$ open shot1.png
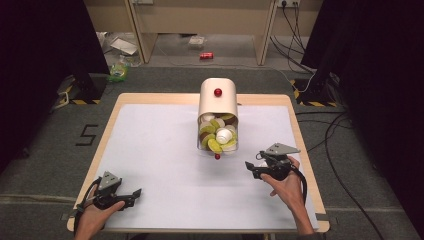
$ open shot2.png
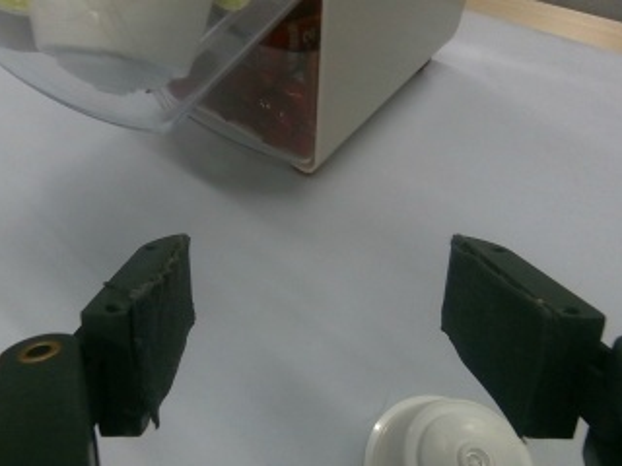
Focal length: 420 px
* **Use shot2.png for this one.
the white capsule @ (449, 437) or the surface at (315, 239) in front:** The white capsule @ (449, 437)
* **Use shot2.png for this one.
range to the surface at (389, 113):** 26 centimetres
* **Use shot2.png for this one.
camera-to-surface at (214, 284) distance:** 19 centimetres
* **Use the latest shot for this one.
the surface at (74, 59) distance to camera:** 10 centimetres
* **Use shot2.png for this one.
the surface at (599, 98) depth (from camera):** 28 centimetres
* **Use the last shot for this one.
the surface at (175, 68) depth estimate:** 11 centimetres
